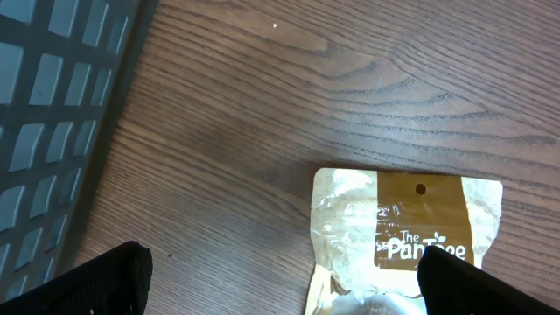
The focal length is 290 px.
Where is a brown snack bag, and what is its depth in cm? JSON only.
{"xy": [386, 213], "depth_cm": 18.8}
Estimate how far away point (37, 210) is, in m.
0.174
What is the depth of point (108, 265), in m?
0.078
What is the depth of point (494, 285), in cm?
6.6
